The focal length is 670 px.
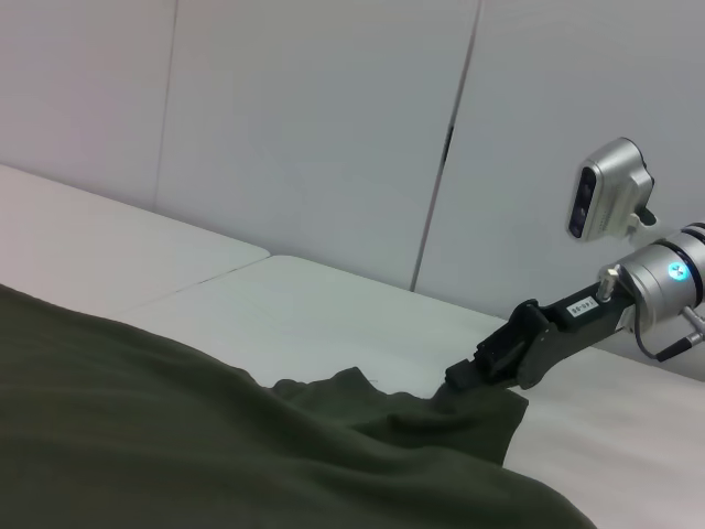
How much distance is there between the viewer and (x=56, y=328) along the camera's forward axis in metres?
0.52

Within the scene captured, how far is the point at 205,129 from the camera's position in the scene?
2.904 ft

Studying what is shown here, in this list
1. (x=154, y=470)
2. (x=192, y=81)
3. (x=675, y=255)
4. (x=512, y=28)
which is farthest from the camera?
(x=192, y=81)

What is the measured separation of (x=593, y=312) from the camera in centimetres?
50.6

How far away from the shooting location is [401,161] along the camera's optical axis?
0.81 metres

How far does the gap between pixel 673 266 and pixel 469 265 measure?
30.7cm

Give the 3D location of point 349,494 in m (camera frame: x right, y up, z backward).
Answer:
(0.002, -0.129, -0.385)

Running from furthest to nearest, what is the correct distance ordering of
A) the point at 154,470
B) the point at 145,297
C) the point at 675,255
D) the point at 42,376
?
the point at 145,297
the point at 675,255
the point at 42,376
the point at 154,470

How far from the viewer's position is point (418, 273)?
82.7 centimetres

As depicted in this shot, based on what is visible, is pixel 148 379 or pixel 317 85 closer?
pixel 148 379

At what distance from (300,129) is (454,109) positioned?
194 millimetres

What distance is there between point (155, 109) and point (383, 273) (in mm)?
378

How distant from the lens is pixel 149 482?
365 millimetres

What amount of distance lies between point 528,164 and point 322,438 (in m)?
0.46

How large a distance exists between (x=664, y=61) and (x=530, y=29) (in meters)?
0.14

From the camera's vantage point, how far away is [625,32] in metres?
0.70

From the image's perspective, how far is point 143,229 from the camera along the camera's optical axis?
0.85m

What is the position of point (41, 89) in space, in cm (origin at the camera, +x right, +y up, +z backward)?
(-42.8, 25.3, -95.3)

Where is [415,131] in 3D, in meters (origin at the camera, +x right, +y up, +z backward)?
(0.083, 0.163, -0.792)

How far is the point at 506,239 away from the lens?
78.3cm

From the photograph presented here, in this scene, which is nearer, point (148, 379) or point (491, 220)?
point (148, 379)

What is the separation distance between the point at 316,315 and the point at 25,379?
0.30 metres

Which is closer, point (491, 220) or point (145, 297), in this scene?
point (145, 297)
